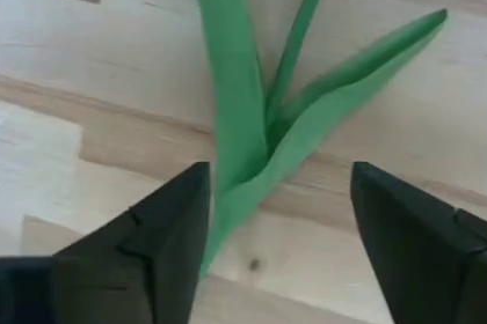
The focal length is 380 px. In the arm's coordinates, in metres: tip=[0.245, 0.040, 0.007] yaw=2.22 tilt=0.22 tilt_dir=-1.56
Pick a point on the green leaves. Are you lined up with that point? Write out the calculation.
Green leaves: at (256, 110)
Spot straight below the gripper: (295, 158)
Gap right in the picture ≈ -0.013 m
Gap up in the picture ≈ 0.016 m
Picture right, in the arm's axes = (cos(yaw), sin(yaw)) = (cos(2.22), sin(2.22)) = (-0.605, 0.797)
Picture up, in the arm's axes = (-sin(yaw), cos(yaw)) = (-0.797, -0.605)
Move = gap right × picture right + gap up × picture up = -0.013 × (-0.605, 0.797) + 0.016 × (-0.797, -0.605) = (-0.005, -0.020) m
New position = tip + move = (0.245, 0.040) + (-0.005, -0.020) = (0.240, 0.020) m
Distance to move = √((-0.005)² + (-0.020)²) = 0.021 m
Lined up (within 0.02 m)? 0.021 ≥ 0.02, so no
